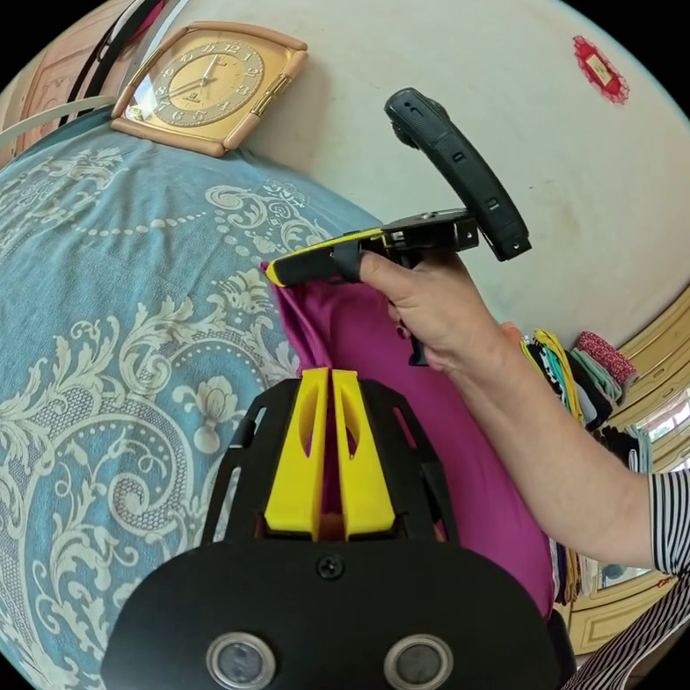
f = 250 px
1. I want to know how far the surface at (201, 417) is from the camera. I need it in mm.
178
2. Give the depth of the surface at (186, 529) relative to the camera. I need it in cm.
12.1
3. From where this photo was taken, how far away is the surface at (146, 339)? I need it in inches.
7.3
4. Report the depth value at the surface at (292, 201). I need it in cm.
52.3
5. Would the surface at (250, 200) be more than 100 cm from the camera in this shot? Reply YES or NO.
NO
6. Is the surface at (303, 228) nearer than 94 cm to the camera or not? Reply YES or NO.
YES
